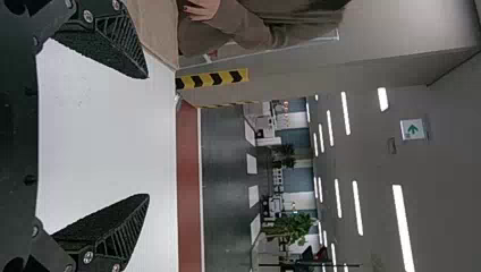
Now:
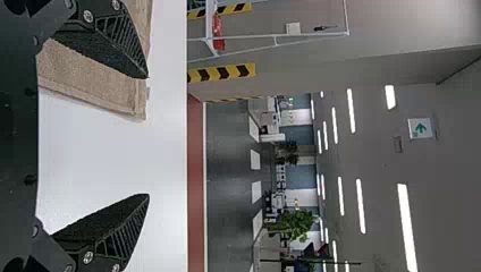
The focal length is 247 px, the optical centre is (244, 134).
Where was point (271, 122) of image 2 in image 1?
[267, 126]
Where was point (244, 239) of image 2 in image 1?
[242, 244]
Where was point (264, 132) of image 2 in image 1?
[260, 135]
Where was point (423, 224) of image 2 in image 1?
[419, 225]
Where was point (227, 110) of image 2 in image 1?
[222, 115]
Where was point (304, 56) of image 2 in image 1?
[296, 60]
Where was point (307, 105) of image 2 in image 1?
[303, 109]
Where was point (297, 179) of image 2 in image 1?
[295, 182]
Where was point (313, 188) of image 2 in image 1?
[311, 191]
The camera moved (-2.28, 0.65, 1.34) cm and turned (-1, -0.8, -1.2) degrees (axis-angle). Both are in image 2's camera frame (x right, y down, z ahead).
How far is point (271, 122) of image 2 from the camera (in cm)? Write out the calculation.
In image 1: (267, 126)
Lens distortion: small
With the camera's turn undone = (267, 126) rotated by (1, 0.8, 1.2) degrees = (271, 122)
Disparity in x = 271 - 271 = 0 px, too small to triangulate
Depth by eye ≈ 903.9 cm
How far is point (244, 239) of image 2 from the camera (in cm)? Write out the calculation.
In image 1: (242, 244)
Lens distortion: small
With the camera's turn undone = (242, 244) rotated by (1, 0.8, 1.2) degrees = (243, 239)
Disparity in x = 243 - 244 = -1 px, too small to triangulate
Depth by eye ≈ 531.8 cm
